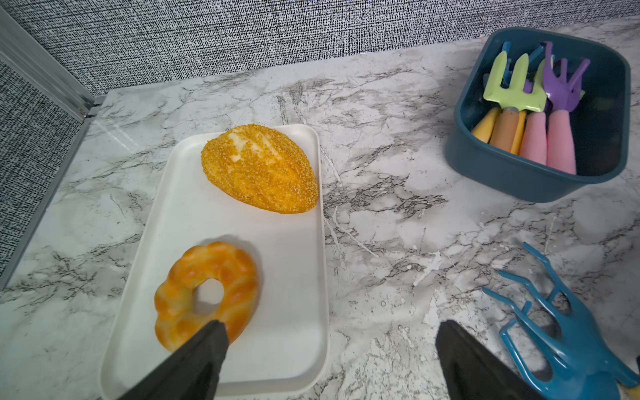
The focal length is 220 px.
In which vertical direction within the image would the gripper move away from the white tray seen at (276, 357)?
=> Up
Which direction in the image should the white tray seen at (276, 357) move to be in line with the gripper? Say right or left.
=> Right
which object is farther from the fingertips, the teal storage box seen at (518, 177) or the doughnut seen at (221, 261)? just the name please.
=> The teal storage box
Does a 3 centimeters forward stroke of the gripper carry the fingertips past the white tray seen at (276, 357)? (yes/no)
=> No
